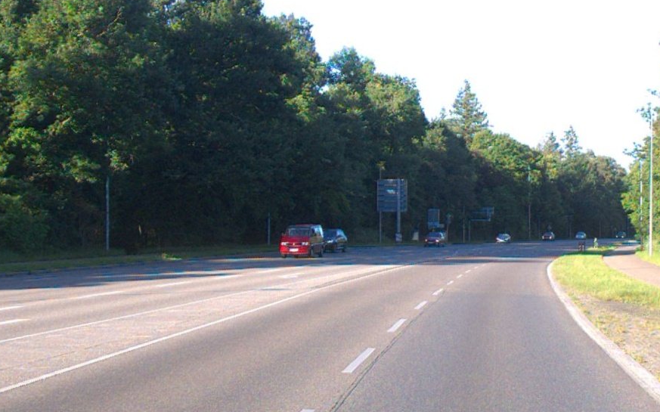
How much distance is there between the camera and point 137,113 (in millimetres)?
65037

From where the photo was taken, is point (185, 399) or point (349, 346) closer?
point (185, 399)

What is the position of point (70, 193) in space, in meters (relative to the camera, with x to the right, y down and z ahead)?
(-13.72, -0.62, 66.08)

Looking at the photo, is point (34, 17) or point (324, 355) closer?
point (324, 355)

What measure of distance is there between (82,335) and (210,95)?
6174 cm

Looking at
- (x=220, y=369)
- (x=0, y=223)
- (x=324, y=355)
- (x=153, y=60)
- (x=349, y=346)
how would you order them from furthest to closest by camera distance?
(x=153, y=60)
(x=0, y=223)
(x=349, y=346)
(x=324, y=355)
(x=220, y=369)

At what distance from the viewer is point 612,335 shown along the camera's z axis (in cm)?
2035

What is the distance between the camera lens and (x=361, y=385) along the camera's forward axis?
503 inches

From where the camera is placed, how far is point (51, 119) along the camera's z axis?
237ft

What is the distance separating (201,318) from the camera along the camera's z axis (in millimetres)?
22417

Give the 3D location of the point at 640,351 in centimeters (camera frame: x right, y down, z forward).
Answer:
(450, 202, 1741)

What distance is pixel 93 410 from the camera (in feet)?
36.2

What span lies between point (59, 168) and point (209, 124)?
46.1 feet

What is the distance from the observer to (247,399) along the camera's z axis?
11.8m

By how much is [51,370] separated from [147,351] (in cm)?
239

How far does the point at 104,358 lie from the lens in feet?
50.1

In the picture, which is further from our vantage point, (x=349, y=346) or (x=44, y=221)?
(x=44, y=221)

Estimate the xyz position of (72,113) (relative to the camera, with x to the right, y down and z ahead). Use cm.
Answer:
(-1285, -437, 6220)

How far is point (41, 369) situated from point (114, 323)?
297 inches

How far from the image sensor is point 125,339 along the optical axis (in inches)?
718

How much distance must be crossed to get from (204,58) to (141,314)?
55.5 meters

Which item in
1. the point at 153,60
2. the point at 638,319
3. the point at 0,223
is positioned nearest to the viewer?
the point at 638,319

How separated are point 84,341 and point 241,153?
59.2 meters
